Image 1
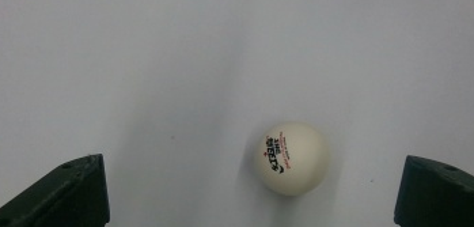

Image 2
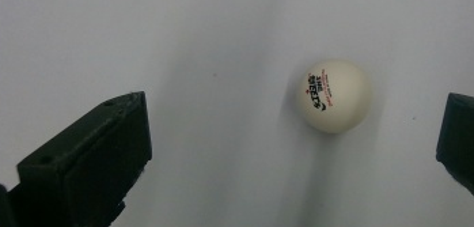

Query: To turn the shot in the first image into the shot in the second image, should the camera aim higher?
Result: No
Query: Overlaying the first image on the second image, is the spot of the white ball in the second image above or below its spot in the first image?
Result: Above
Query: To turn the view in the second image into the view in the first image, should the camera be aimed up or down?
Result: Up
